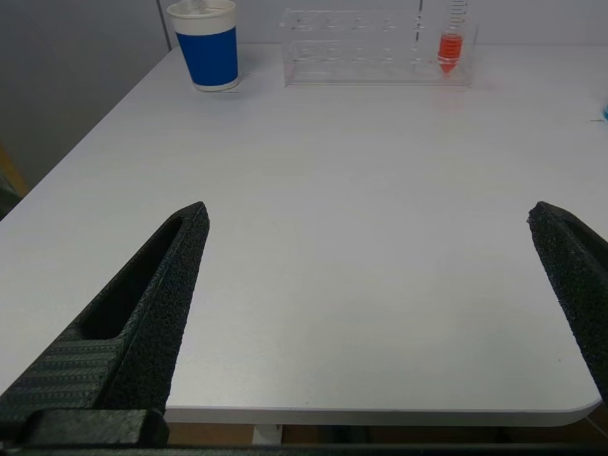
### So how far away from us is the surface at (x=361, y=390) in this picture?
0.215 m

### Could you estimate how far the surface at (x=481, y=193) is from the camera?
0.338 m

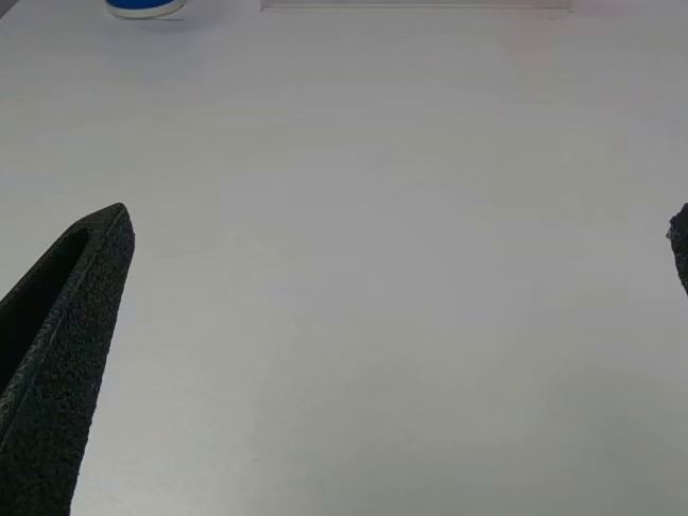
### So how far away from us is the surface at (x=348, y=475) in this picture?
0.230 m

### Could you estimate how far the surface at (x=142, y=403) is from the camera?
0.254 m

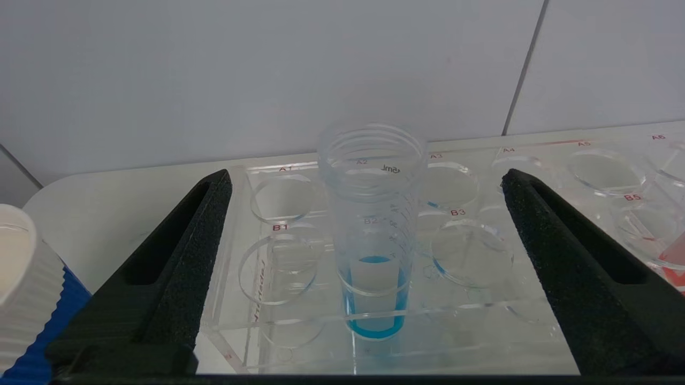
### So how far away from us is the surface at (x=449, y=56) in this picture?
0.246 m

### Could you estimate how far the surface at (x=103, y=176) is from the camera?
0.304 m

